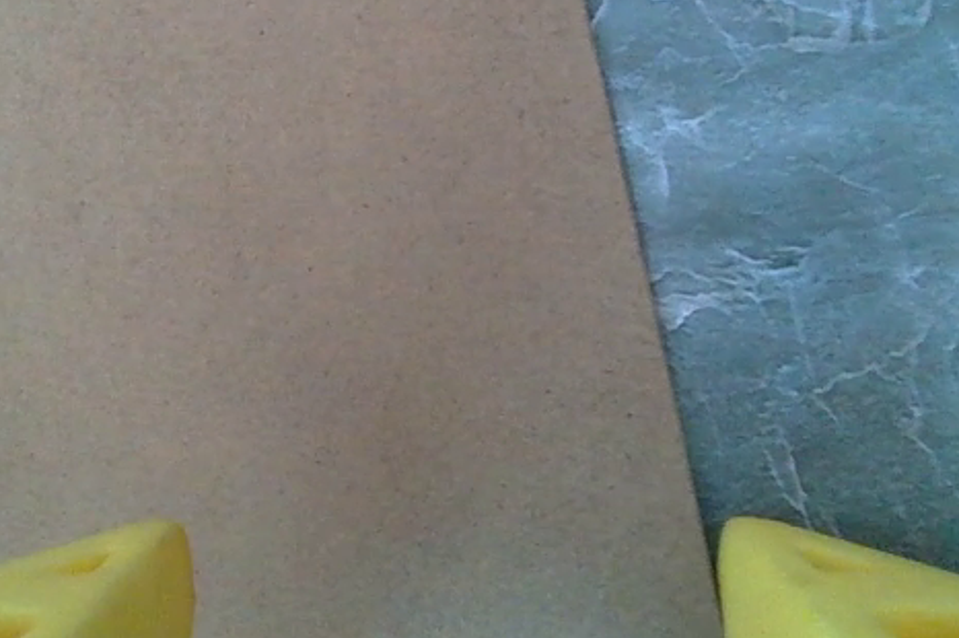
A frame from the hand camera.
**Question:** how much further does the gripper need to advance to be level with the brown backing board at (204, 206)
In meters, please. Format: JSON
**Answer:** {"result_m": 0.044}

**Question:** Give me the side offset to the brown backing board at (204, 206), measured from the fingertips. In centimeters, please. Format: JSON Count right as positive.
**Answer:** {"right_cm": -3.7}

